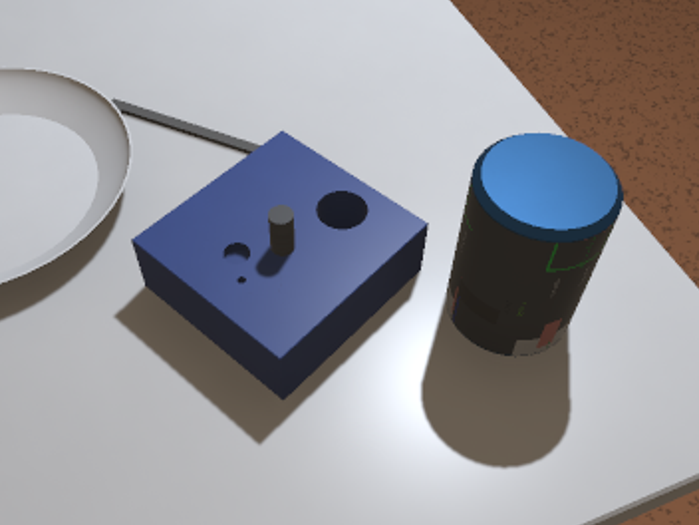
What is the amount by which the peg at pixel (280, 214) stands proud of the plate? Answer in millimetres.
27 mm
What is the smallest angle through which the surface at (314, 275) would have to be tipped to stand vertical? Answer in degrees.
90°
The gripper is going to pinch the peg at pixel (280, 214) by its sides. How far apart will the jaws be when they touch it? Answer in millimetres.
14 mm
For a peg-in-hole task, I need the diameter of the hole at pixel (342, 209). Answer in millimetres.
31 mm
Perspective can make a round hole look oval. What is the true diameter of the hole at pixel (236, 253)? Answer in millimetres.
16 mm
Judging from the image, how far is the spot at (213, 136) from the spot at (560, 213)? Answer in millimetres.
277 mm
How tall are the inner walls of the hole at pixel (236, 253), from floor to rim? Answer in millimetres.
7 mm
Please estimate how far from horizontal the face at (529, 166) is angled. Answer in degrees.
0°
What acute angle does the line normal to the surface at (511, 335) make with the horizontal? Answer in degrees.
0°
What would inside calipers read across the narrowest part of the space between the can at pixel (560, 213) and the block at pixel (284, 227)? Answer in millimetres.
20 mm
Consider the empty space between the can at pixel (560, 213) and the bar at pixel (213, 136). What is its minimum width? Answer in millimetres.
133 mm
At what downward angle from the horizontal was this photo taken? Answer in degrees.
52°
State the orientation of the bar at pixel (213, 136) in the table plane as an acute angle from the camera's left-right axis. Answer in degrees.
23°
